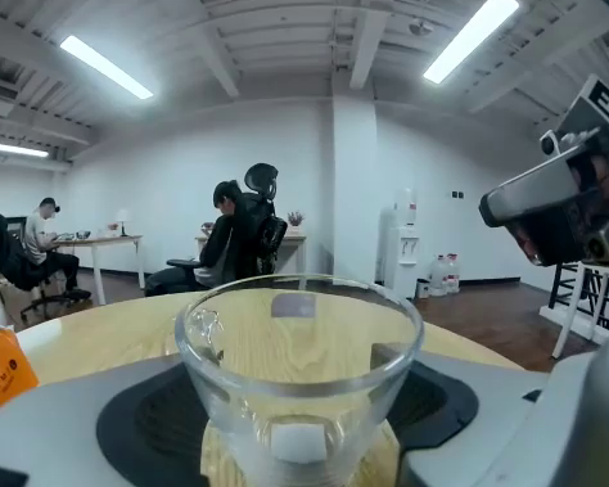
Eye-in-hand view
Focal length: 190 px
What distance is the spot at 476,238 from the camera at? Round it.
~93 inches
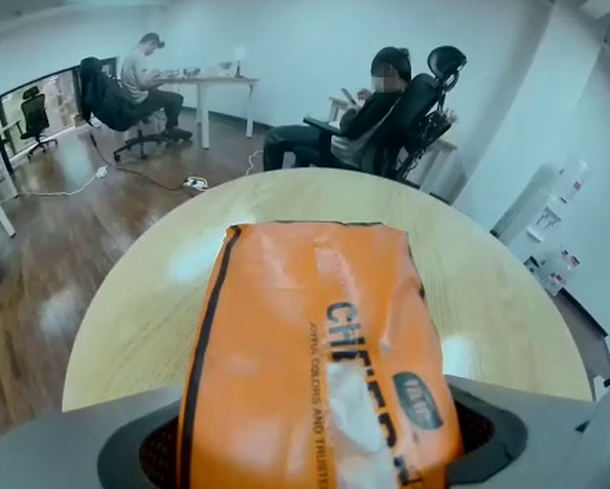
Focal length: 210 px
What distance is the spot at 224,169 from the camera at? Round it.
~78 inches
